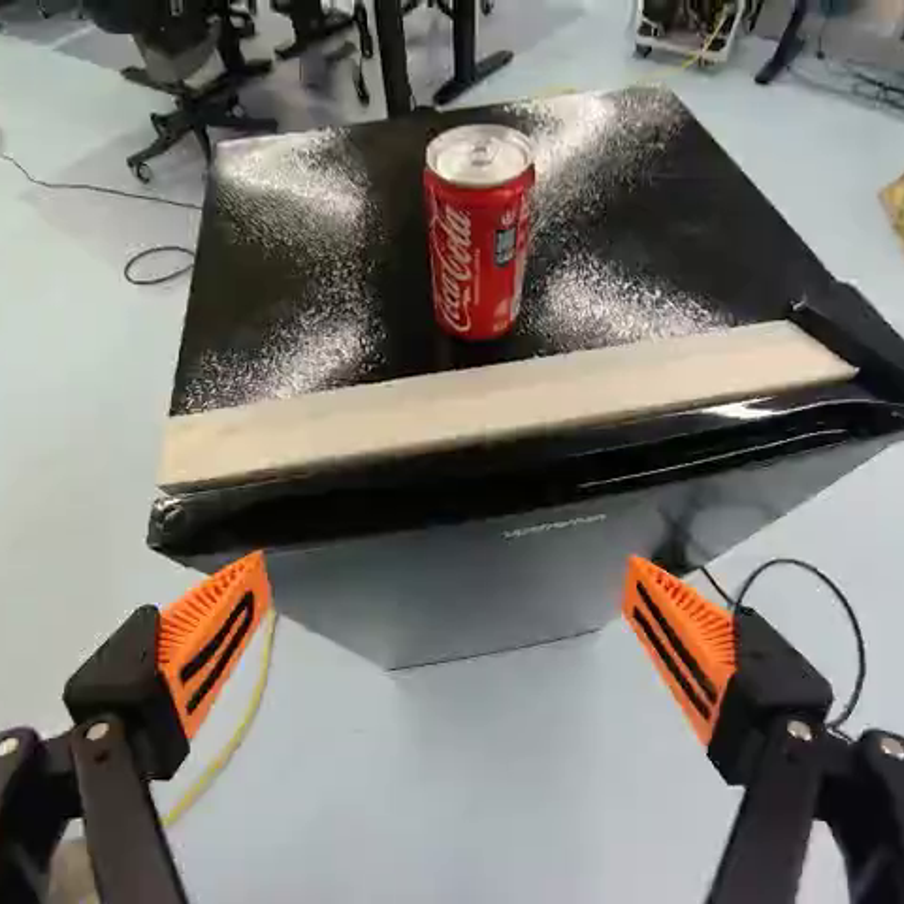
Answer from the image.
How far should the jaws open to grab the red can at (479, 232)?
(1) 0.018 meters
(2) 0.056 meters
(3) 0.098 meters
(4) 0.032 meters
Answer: (2) 0.056 meters
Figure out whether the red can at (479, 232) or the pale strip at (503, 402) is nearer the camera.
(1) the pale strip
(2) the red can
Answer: (2) the red can
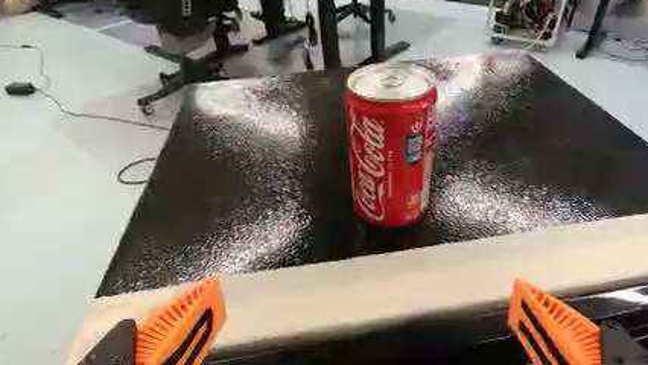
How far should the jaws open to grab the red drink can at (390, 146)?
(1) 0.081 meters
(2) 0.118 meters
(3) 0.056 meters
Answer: (3) 0.056 meters
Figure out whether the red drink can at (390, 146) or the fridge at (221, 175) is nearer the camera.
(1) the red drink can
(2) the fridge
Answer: (1) the red drink can
